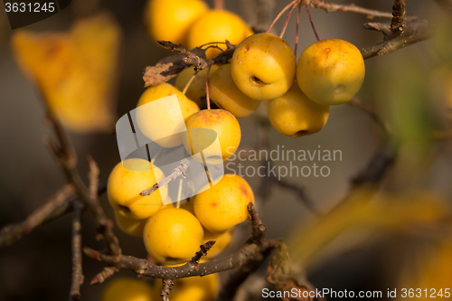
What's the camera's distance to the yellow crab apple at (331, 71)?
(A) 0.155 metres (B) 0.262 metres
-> (A)
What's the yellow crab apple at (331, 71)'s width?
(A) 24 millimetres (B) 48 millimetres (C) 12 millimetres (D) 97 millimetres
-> (A)
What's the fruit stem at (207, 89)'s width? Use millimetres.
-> 1 millimetre
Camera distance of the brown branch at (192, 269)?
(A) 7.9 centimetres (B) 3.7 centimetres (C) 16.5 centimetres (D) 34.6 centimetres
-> (C)
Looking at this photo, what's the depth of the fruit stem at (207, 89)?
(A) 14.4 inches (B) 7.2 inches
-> (B)
